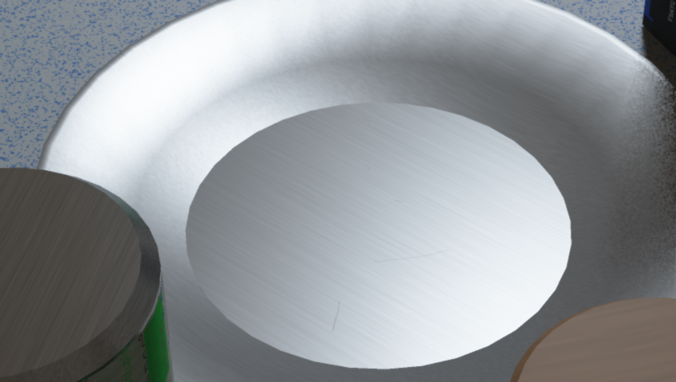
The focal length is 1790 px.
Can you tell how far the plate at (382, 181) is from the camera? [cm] approximately 56.9 cm
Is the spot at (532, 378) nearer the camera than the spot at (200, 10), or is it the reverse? the spot at (532, 378)
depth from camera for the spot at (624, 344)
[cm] approximately 38.5 cm
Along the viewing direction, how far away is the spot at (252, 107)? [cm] approximately 59.2 cm
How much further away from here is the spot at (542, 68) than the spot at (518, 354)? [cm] approximately 8.5 cm
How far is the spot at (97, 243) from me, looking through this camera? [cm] approximately 39.7 cm
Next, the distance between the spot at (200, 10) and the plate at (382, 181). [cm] approximately 9.0 cm
